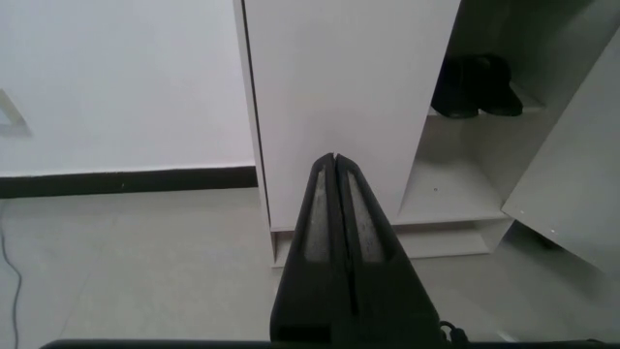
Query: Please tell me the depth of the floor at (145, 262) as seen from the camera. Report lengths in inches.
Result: About 28.1 in.
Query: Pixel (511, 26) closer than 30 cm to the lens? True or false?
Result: False.
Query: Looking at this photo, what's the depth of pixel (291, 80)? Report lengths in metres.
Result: About 0.390 m.
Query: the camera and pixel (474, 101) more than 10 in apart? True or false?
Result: True.
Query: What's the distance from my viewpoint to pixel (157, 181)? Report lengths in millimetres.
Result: About 838 mm.
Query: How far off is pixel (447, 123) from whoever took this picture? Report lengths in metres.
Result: About 0.823 m.
